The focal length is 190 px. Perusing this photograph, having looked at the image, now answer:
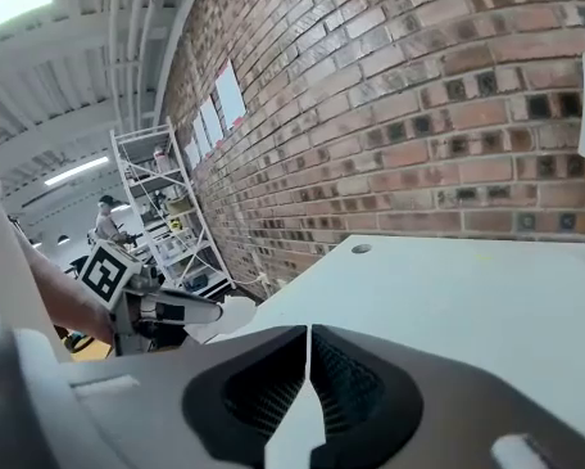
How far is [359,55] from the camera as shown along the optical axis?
38.1 centimetres

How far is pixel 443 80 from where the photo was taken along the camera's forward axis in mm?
281

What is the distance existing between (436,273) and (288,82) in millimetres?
733

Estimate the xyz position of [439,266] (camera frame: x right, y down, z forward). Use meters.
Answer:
(0.305, 0.069, 0.340)

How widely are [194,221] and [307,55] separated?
217.3 centimetres

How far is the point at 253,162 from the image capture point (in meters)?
0.938

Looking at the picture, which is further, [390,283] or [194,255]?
[194,255]

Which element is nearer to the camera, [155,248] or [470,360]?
[470,360]

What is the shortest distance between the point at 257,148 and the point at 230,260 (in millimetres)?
1390

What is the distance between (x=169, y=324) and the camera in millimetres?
239

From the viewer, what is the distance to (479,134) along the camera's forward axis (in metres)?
0.278

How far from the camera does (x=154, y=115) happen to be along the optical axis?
8.105 feet

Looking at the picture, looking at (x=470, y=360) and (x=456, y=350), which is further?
(x=456, y=350)

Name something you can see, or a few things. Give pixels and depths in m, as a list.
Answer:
- tissue (236, 315): 0.276 m

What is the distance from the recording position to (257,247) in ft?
4.322

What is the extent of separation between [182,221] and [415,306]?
8.343 feet

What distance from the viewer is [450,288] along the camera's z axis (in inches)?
10.87

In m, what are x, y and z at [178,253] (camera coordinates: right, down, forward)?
(-1.259, 0.214, 2.009)
